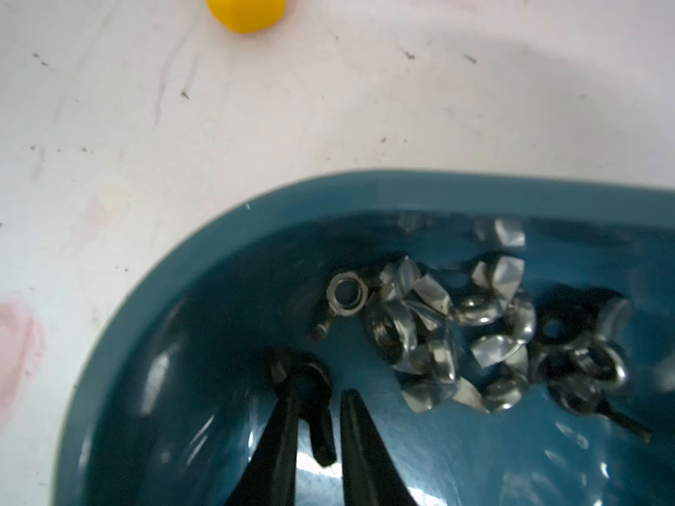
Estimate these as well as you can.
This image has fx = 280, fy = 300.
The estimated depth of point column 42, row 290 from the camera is 0.099 m.
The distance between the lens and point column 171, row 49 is 0.098 m.
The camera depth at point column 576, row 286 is 0.102 m.
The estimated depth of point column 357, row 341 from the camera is 0.105 m.
